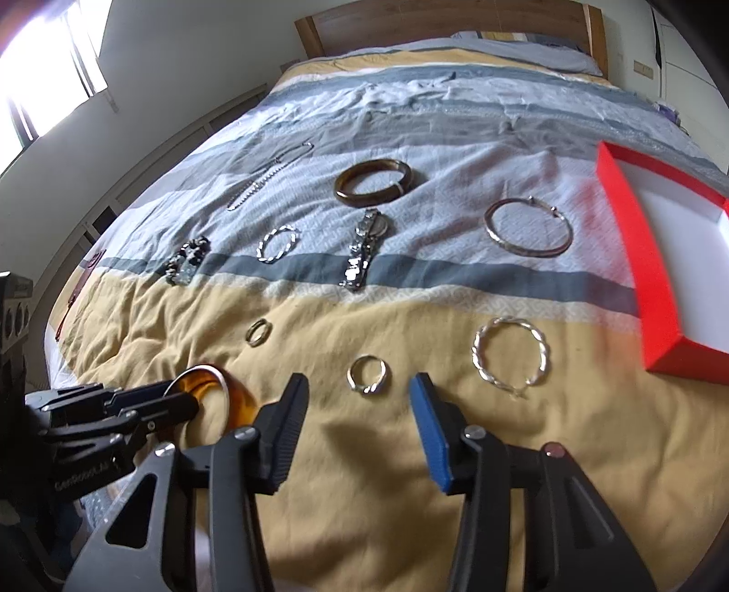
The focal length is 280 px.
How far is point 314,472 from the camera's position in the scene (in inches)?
4.19

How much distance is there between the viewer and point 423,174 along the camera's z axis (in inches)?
9.21

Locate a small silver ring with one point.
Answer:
[367, 374]

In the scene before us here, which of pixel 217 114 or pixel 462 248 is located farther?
pixel 217 114

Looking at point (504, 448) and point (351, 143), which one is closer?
point (504, 448)

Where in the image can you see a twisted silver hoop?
(510, 358)

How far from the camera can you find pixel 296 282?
0.616 ft

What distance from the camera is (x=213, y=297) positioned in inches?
7.97

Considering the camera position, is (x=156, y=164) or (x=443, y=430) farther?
(x=156, y=164)

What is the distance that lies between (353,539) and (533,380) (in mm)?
108

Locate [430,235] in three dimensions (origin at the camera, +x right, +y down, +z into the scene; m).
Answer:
(0.048, -0.048, 0.182)

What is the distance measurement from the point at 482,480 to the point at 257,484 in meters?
0.059

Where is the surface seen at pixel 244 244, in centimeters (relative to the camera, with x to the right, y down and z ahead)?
(-10.7, -5.7, 23.8)

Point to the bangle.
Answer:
(205, 383)

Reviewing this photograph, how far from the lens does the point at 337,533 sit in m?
0.089

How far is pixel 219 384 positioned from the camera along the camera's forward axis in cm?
15.0

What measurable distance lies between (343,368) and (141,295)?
27.3 centimetres

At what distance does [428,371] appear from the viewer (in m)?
0.128

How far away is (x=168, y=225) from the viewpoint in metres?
0.344

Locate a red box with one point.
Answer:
(647, 255)

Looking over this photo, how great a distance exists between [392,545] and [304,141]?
482mm
